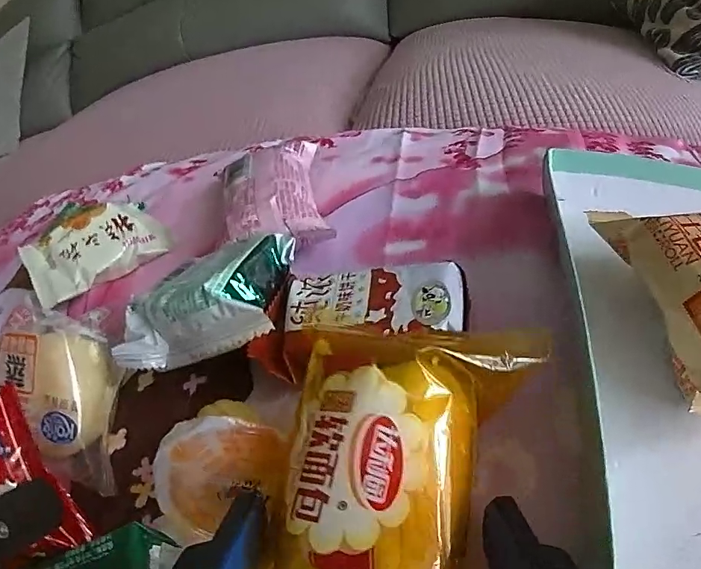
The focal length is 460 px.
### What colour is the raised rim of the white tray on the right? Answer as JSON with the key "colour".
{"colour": "green"}

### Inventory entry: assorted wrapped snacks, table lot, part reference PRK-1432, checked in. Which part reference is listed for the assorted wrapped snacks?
PRK-1432

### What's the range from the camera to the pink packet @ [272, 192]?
22.5 cm

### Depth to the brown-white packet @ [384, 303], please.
16.1 cm

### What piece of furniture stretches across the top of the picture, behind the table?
A sofa

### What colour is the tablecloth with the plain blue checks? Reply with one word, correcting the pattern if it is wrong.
Floral

